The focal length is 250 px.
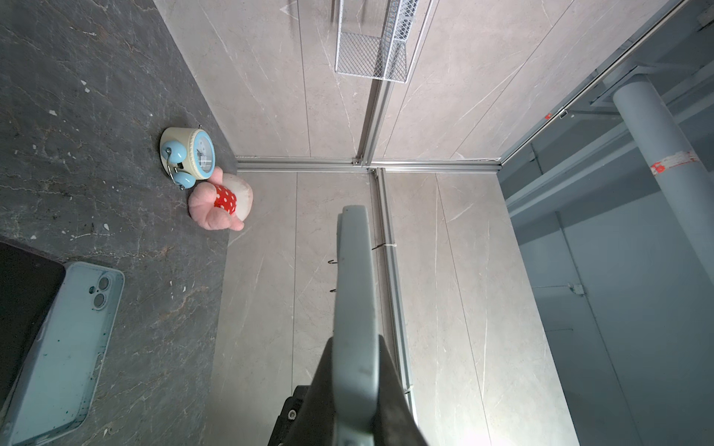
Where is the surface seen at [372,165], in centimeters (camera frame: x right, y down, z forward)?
(5.7, -15.2, 87.9)

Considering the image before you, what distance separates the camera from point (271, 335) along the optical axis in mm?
673

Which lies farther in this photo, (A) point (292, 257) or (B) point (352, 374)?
(A) point (292, 257)

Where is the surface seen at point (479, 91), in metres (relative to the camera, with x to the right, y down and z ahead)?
(0.316, -0.288, 0.643)

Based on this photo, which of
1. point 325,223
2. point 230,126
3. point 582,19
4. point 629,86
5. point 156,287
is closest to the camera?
point 156,287

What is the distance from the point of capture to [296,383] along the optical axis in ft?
2.105

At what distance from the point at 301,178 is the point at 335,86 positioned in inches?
13.30

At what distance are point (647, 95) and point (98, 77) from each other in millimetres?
2322

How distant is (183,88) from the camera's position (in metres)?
0.478

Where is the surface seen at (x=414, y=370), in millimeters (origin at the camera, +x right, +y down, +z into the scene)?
(157, 405, 680)

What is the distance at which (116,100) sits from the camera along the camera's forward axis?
0.318 metres

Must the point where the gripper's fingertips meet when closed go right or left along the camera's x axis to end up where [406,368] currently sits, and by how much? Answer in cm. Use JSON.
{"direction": "right", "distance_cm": 13.2}

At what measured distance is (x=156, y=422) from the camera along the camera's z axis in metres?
0.386

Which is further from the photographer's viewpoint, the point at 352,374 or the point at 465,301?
the point at 465,301

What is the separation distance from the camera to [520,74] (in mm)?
604

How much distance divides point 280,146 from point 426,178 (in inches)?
20.40

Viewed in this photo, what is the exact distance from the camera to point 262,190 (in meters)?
0.820

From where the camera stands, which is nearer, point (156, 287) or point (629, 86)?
point (156, 287)

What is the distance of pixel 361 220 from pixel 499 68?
2.213ft

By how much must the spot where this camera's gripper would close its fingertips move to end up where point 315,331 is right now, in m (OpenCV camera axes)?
(-0.112, 0.258, 0.596)

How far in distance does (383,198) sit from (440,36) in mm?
444

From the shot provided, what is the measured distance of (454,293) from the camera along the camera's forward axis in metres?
0.769

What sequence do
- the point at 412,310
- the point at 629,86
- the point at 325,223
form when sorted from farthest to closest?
the point at 629,86, the point at 325,223, the point at 412,310

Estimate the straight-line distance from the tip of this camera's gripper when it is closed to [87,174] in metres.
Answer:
0.362

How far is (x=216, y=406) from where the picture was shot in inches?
23.61

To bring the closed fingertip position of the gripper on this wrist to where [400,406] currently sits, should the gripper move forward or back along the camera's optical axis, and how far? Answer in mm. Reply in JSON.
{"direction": "back", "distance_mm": 33}

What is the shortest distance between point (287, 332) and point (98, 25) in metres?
0.652
